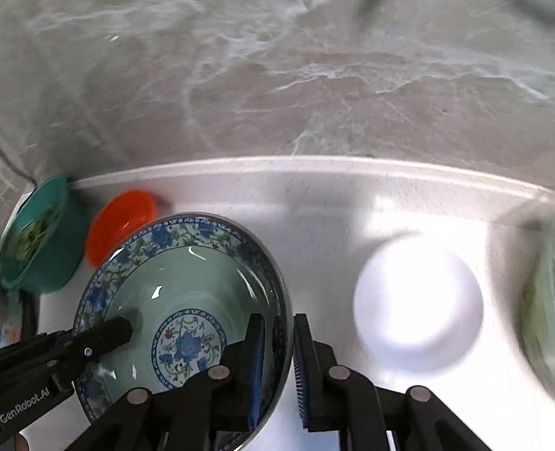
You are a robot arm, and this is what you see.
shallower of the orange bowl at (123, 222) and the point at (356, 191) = the point at (356, 191)
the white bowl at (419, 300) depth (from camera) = 221 mm
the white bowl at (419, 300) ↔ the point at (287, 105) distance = 212 mm
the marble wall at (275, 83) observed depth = 187 mm
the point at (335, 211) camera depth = 289 mm
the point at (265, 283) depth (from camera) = 136 mm
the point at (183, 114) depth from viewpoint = 227 mm
